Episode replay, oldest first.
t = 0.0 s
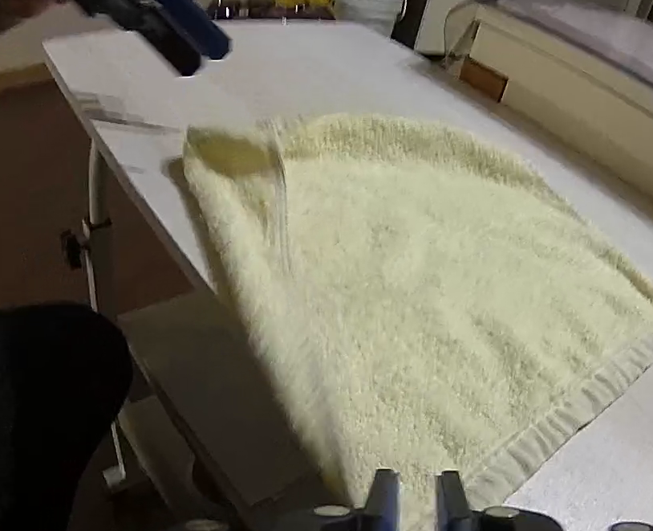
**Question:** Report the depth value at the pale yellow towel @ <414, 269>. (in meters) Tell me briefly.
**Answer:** Close to 0.320 metres.

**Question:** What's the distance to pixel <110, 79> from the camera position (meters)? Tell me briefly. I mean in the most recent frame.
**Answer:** It's 0.476 metres away.

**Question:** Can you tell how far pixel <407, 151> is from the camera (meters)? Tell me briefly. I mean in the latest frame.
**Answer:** Somewhere near 0.418 metres.

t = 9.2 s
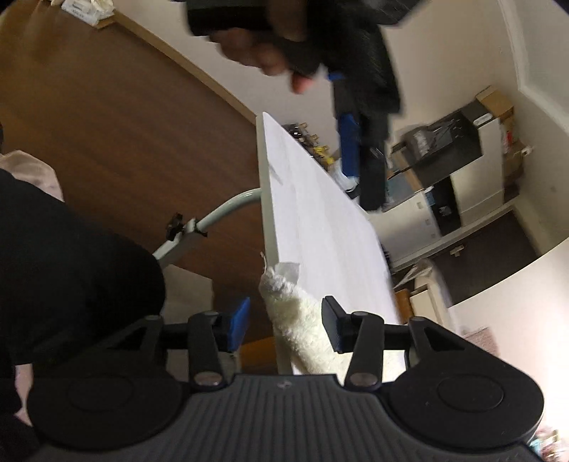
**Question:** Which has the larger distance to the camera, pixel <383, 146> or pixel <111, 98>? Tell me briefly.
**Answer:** Pixel <111, 98>.

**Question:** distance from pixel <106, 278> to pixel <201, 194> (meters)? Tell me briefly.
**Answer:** About 1.009 metres.

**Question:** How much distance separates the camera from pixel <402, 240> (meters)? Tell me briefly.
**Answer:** Somewhere near 3.016 metres.

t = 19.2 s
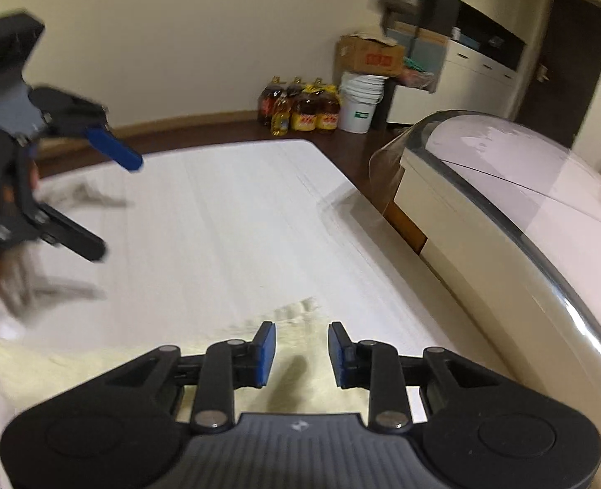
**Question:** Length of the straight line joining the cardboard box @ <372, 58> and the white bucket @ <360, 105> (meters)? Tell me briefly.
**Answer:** Just about 0.355 metres.

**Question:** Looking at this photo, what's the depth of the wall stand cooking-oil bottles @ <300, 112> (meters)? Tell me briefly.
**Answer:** It's 1.828 metres away.

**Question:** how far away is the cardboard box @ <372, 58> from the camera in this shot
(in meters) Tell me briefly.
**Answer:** 1.723 metres, roughly.

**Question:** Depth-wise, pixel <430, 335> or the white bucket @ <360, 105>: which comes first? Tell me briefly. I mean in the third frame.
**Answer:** Pixel <430, 335> is in front.

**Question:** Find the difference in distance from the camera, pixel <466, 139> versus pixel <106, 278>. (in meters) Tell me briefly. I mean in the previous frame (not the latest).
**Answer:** Pixel <466, 139> sits 1.894 metres further back.

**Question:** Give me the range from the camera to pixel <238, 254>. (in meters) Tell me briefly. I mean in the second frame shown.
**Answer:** Estimated at 1.201 metres.

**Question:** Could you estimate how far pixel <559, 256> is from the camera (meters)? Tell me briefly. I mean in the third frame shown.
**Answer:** Maybe 0.171 metres.

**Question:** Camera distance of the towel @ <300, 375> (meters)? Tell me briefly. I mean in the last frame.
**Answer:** It's about 0.183 metres away.

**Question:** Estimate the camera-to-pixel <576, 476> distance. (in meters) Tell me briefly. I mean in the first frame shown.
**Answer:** Roughly 0.221 metres from the viewpoint.

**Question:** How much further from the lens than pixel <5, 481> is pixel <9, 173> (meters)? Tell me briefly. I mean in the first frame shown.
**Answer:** Pixel <9, 173> sits 1.139 metres further back.

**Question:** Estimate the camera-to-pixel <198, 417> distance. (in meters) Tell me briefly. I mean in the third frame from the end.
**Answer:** Looks like 0.577 metres.

